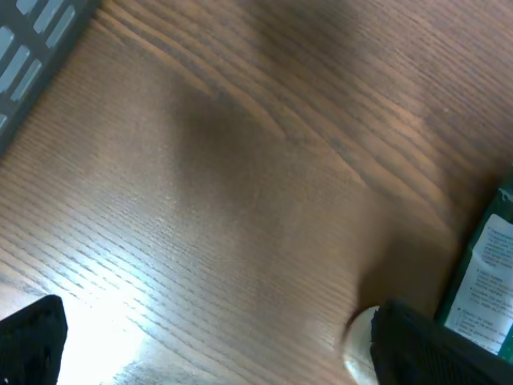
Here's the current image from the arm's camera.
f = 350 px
Operator: how far away is the green pack from the camera in this shot
Give it in centimetres. Leave out the unit.
Robot: 26.5
Operator: Estimate how far the green pack sits to the left or right of the gripper tips. Give it in centimetres. Leave out the unit. Count right as positive.
Robot: 21.7
